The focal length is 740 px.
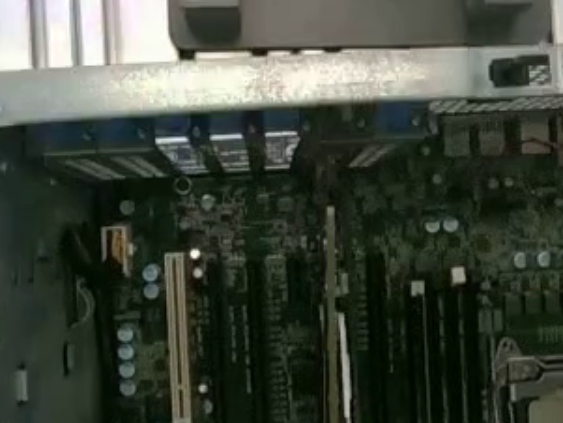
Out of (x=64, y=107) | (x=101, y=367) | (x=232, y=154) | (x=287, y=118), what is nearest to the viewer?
(x=64, y=107)

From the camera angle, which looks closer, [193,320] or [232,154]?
[232,154]

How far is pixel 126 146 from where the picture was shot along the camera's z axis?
277 millimetres

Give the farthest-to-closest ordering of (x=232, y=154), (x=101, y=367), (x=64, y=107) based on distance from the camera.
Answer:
(x=101, y=367) → (x=232, y=154) → (x=64, y=107)

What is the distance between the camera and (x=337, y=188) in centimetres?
38.5

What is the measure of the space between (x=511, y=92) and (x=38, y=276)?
0.613 ft

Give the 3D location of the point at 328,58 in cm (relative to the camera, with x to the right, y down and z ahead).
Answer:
(1.5, -4.8, 23.7)

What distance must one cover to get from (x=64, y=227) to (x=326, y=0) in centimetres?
18.6

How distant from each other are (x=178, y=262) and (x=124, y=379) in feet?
0.217

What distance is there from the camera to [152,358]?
1.242 feet

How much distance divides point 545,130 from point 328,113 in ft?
0.458

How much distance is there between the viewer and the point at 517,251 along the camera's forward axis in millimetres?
386

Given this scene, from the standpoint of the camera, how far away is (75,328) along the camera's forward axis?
0.338 meters

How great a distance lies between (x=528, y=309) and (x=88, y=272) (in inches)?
8.66

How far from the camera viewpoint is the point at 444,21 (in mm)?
406

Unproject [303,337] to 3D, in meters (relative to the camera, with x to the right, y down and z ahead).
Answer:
(0.012, 0.066, 0.382)

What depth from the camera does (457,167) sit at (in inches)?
15.22

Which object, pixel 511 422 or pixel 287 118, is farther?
pixel 511 422

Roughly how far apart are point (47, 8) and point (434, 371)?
28.4 centimetres

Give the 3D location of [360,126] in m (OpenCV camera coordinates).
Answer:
(0.029, -0.031, 0.278)

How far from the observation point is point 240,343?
0.381 m

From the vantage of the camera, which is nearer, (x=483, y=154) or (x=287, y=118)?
(x=287, y=118)

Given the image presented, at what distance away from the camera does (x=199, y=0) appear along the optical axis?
36.6 cm
